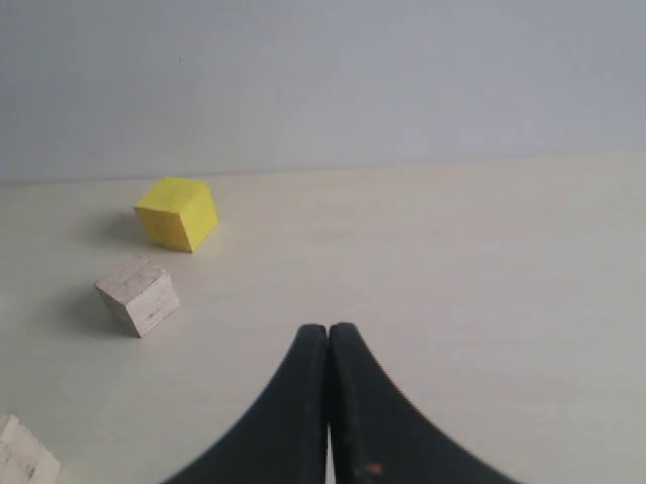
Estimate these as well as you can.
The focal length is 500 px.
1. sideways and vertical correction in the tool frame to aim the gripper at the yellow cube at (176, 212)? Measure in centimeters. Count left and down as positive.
15.2, 10.2
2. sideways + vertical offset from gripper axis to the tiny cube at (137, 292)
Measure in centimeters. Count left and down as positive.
16.7, 14.8
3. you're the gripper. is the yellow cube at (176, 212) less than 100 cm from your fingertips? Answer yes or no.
yes
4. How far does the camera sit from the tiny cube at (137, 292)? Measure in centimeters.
46.0
